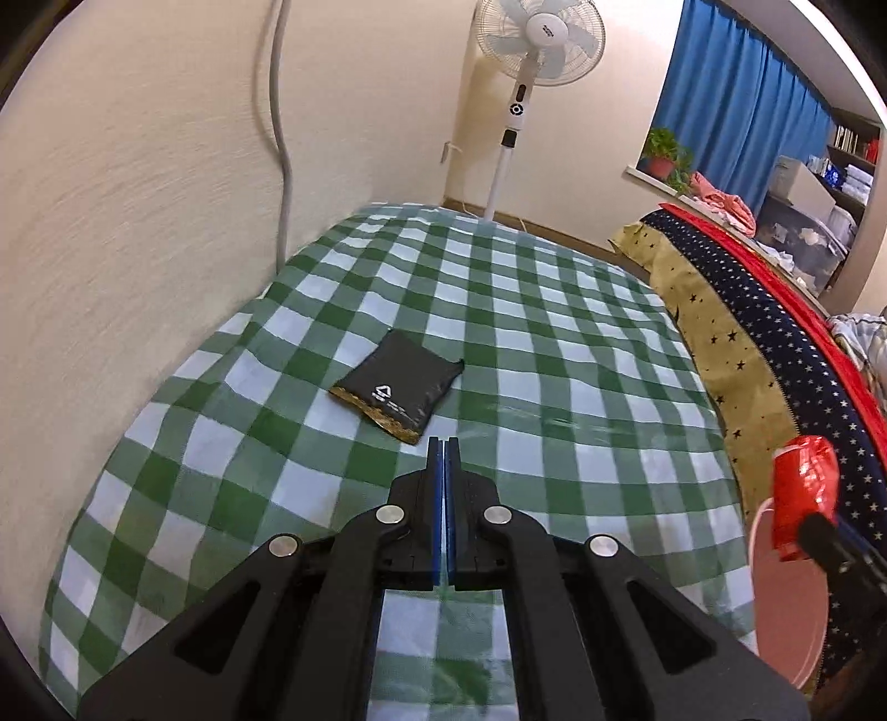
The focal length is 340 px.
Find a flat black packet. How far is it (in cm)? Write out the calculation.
Pixel: (397, 385)
Edges: (364, 359), (438, 405)
Size in the image = √((438 - 364)² + (405 - 359)²) = 87 px
Real size ≈ 5.9 cm
Distance = focal length × real size / size in the image = 340 × 5.9 / 87 = 23.1 cm
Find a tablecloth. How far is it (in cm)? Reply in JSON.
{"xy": [499, 310], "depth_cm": 32.9}
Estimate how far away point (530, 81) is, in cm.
84.6
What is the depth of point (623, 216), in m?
1.299
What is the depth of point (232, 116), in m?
0.153
